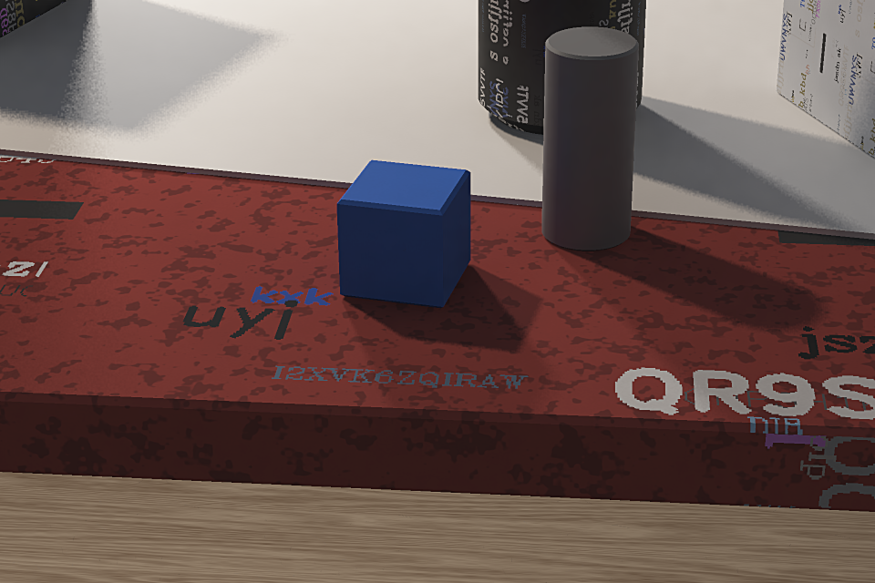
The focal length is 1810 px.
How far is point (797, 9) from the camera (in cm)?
69.5
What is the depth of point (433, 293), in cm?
56.3
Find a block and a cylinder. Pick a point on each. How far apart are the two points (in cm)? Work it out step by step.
Block: pixel (404, 233), depth ≈ 55.6 cm
Cylinder: pixel (589, 138), depth ≈ 58.1 cm
Offset across the image ≈ 6.7 cm
Depth offset = 58.1 − 55.6 = 2.5 cm
Straight-line distance = √(offset across the image² + depth offset²) = √(6.7² + 2.5²) = 7.2 cm
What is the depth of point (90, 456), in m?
0.528
